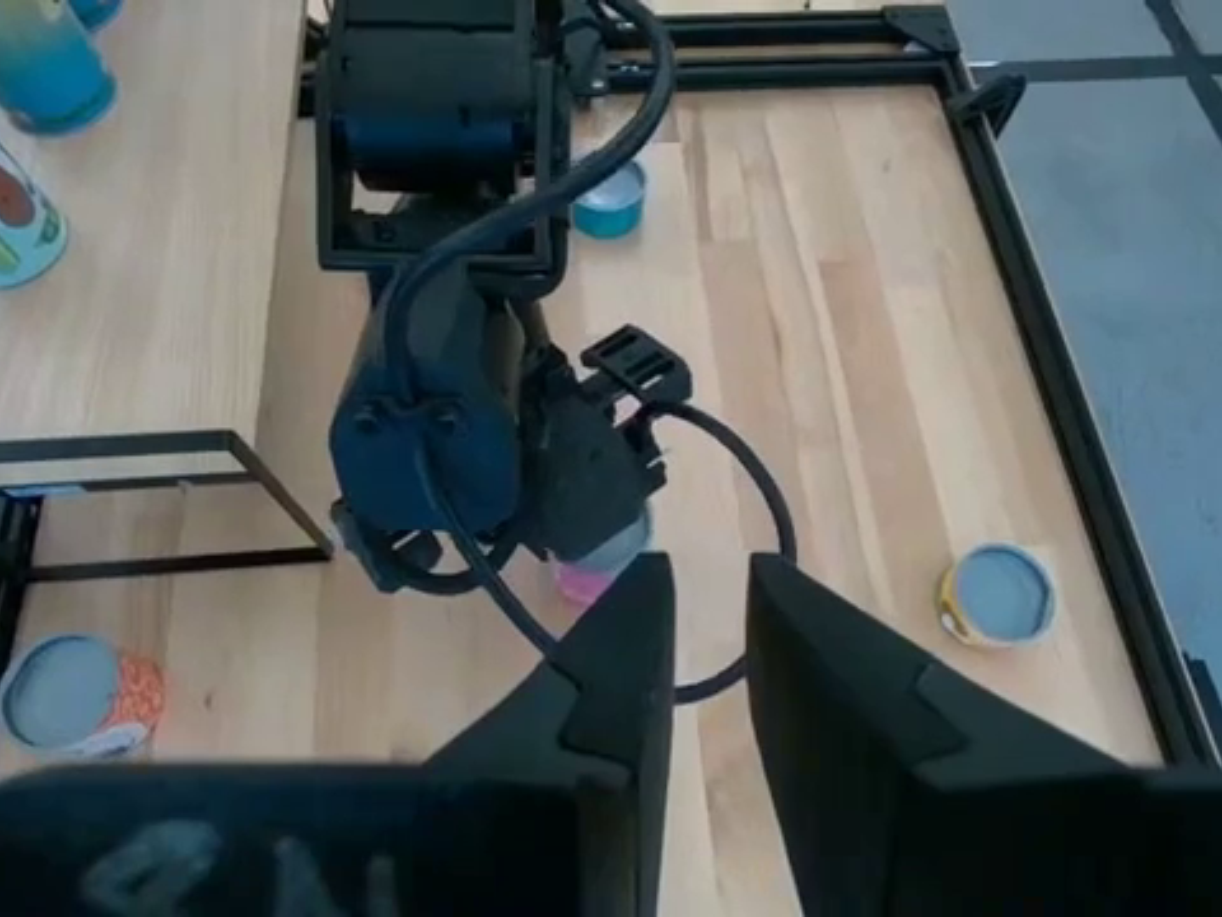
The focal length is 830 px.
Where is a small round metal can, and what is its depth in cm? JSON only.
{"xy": [999, 602], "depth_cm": 52.0}
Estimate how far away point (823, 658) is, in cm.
7.4
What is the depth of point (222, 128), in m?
0.502
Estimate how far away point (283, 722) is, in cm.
50.0
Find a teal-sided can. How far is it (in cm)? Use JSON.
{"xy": [31, 72], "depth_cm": 46.0}
